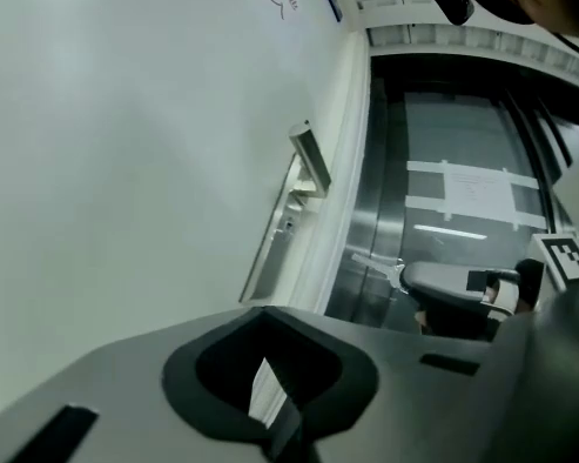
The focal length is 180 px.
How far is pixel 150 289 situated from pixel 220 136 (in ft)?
0.534

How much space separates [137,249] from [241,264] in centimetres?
13.1

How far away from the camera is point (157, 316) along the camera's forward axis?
0.430 feet

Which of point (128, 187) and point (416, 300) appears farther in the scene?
point (416, 300)

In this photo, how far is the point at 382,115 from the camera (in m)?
0.696

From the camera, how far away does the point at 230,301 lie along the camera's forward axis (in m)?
0.217

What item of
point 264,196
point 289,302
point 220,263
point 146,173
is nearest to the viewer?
point 146,173

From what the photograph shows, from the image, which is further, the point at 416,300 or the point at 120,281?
the point at 416,300

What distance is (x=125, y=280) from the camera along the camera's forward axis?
10.3cm

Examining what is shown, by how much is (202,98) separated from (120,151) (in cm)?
9.2

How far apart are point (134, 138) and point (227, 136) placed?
95mm

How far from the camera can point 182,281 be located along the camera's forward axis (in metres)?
0.151

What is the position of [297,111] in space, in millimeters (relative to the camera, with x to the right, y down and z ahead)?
(20, -208, 270)

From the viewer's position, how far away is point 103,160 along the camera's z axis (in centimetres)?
7.5

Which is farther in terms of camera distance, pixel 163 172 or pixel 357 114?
pixel 357 114

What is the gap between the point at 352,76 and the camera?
439mm

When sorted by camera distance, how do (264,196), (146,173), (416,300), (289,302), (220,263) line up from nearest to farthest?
1. (146,173)
2. (416,300)
3. (220,263)
4. (264,196)
5. (289,302)

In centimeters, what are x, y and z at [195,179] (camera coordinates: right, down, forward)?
(-8.6, -4.8, 14.4)

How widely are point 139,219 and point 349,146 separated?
45.0 cm

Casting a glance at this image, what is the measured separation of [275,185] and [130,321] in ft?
0.788

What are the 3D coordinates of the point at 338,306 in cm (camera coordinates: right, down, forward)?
(15.6, 23.1, 53.1)

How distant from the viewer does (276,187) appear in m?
0.261

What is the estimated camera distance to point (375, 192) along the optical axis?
1.957 feet
